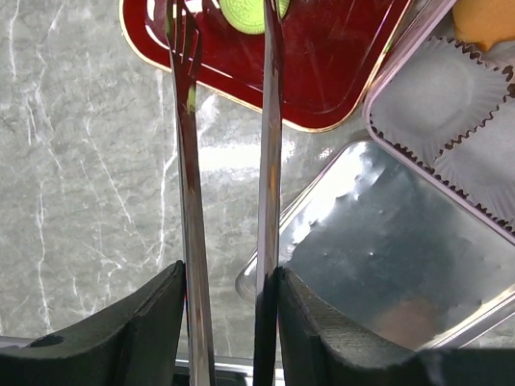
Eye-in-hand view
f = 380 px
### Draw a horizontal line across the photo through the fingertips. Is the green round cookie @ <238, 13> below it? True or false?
False.

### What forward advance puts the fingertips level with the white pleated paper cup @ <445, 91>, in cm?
Around 13.0 cm.

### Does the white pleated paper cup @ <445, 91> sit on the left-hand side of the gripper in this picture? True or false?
False.

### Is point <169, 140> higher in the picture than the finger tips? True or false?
True.

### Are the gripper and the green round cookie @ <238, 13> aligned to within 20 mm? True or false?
False.

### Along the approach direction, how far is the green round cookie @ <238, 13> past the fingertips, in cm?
Around 16.7 cm.

